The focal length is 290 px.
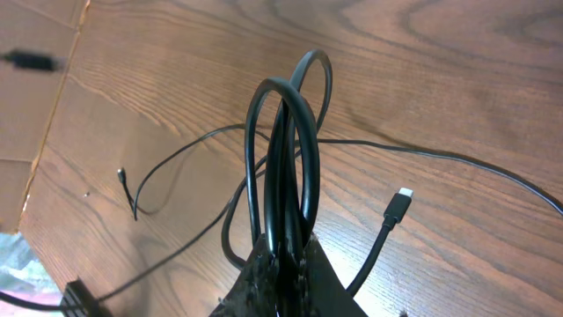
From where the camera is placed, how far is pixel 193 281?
448mm

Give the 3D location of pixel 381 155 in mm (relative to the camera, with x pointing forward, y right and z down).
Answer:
(329, 119, -2)

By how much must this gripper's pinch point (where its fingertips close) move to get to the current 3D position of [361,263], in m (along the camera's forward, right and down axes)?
(0.231, 0.095, 0.087)

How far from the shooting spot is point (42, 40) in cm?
71.4

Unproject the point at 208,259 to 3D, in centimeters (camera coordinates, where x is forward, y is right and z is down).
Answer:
(43.8, -10.7, 15.7)

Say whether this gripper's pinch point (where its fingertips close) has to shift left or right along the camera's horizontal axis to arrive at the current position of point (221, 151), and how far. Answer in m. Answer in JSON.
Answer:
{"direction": "left", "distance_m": 0.091}

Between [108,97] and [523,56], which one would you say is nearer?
[523,56]

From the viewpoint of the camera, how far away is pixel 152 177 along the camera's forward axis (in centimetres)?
52.9

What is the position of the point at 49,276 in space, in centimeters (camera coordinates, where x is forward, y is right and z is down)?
(68.0, -55.1, 28.6)

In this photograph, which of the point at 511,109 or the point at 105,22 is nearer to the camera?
the point at 511,109

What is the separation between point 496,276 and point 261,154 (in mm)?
294

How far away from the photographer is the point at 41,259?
2.328 ft

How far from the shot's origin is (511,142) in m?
0.270

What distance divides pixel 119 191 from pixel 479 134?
60.9 cm

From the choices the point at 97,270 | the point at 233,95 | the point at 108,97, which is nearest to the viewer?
the point at 233,95

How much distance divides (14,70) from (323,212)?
0.831m

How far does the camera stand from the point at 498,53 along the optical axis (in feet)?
0.933

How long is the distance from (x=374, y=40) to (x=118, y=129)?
53.3 centimetres

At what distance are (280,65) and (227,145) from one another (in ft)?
0.477

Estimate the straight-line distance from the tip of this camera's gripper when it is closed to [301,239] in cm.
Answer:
2.0

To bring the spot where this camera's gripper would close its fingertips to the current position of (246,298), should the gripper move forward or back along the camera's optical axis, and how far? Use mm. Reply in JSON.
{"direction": "back", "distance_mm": 34}

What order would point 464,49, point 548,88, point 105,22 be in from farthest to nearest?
point 105,22
point 464,49
point 548,88

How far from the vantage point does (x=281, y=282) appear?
6.8cm

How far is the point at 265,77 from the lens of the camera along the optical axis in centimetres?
42.8

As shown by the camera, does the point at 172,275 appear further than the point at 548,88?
Yes

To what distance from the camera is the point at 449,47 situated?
1.007ft

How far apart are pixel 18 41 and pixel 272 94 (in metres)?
0.697
